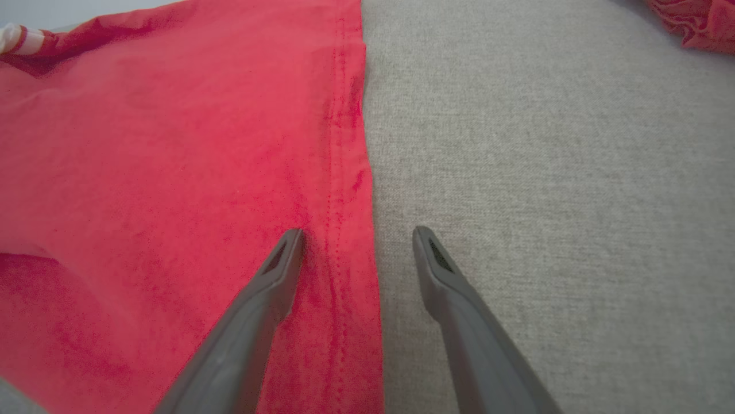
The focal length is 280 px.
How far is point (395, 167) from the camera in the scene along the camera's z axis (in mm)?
133

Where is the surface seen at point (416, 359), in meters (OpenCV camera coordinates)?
(0.016, 0.045, 0.096)

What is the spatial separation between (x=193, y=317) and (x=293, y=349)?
0.140 feet

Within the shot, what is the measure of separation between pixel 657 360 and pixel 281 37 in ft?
0.823

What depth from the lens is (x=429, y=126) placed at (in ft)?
0.468

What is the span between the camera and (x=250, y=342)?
0.068 metres

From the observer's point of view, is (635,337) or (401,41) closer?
(635,337)

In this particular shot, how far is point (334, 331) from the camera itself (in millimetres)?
101

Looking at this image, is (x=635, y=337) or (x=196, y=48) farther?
(x=196, y=48)

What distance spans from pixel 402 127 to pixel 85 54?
28.7cm

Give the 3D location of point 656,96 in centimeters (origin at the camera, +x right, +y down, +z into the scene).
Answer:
(15.1, -6.9, 14.0)

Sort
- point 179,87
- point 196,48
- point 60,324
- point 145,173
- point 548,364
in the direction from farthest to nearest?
point 196,48 → point 179,87 → point 145,173 → point 60,324 → point 548,364

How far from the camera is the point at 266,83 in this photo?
0.166 meters

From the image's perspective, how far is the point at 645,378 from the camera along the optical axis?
0.276ft

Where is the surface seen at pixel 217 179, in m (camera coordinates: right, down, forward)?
(-0.074, -0.024, 0.136)

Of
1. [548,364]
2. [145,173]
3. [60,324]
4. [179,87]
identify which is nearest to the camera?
[548,364]

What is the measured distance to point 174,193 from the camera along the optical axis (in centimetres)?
13.4

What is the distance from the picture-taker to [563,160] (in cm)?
12.5

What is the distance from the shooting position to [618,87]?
0.476ft

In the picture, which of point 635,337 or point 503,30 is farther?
point 503,30

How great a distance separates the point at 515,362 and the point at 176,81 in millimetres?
231

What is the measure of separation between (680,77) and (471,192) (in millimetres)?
149

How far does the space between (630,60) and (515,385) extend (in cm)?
20.5
